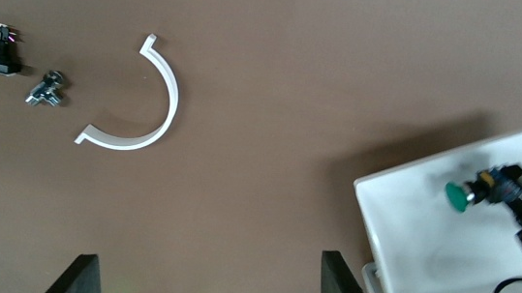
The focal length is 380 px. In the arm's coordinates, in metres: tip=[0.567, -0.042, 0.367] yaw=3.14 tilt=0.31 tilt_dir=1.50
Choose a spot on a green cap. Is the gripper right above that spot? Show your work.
Green cap: at (455, 195)
Going straight down, the gripper lands at: (233, 58)
Gap right in the image: about 0.277 m
Gap up in the image: about -0.156 m
Image right, in the arm's axes = (cos(yaw), sin(yaw)) = (cos(3.14), sin(3.14)) = (-1.000, 0.002)
Image up, in the arm's axes = (-sin(yaw), cos(yaw)) = (-0.002, -1.000)
Move = gap right * image right + gap up * image up = 0.277 * (-1.000, 0.002) + (-0.156) * (-0.002, -1.000) = (-0.277, 0.157) m
New position = tip + move = (0.567, -0.042) + (-0.277, 0.157) = (0.290, 0.115) m
Length of the move = sqrt((-0.277)^2 + 0.157^2) = 0.318 m
Lined up (within 0.02 m)? 0.318 >= 0.02, so no
